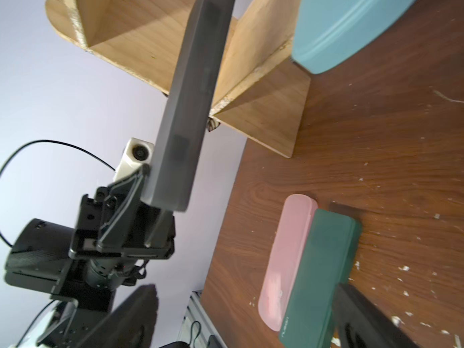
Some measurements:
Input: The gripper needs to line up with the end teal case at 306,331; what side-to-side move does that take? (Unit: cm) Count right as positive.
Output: 9.1
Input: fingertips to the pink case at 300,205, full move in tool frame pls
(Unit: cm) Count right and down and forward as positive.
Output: [11.2, 15.3, 28.6]
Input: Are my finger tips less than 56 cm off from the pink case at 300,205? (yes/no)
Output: Yes
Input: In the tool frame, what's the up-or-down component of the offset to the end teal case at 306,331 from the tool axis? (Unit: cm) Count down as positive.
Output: 23.7
